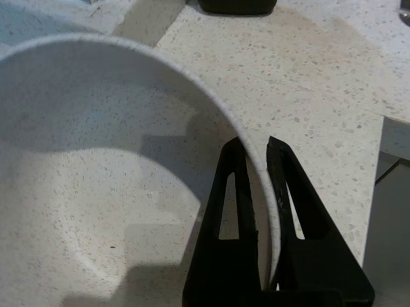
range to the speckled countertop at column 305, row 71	22 centimeters.
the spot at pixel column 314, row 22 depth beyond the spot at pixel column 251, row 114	4 centimeters.
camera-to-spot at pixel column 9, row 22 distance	22 centimeters.
